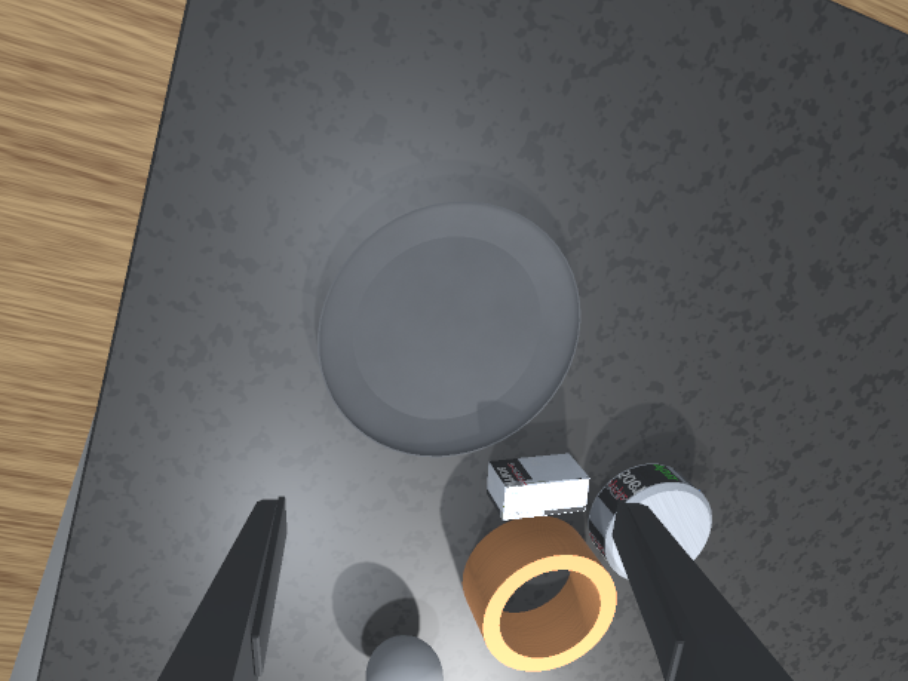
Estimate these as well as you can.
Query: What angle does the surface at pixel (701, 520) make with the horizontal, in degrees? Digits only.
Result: 1
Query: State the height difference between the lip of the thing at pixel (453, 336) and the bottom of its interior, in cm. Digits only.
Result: 1.0
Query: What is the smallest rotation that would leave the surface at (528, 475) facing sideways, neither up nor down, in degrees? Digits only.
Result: 0
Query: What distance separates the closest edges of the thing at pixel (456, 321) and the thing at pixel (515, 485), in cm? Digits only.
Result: 1.9
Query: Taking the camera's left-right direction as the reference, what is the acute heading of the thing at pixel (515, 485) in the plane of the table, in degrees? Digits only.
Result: 2
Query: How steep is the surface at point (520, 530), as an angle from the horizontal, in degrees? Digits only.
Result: 90
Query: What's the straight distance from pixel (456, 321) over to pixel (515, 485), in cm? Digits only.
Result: 11.9
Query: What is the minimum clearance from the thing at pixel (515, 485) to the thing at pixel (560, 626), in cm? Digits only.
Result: 2.4
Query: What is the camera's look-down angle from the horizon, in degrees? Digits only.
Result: 63
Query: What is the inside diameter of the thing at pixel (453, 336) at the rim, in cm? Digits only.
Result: 17.3
